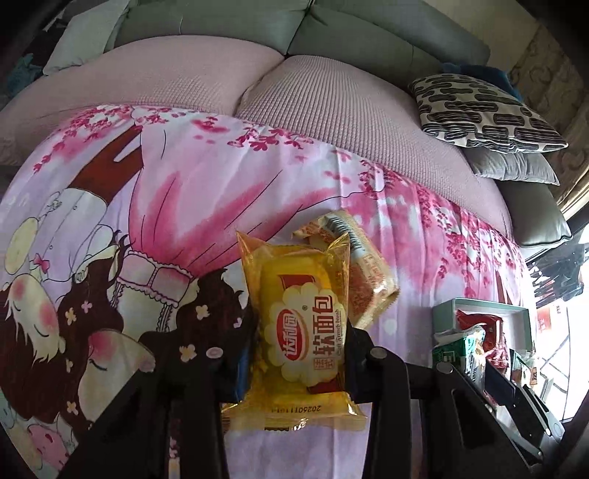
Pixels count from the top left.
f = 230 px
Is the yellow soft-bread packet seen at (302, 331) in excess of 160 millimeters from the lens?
no
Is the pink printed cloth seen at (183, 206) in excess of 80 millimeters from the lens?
yes
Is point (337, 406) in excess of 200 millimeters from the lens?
no
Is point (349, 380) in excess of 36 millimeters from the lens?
yes
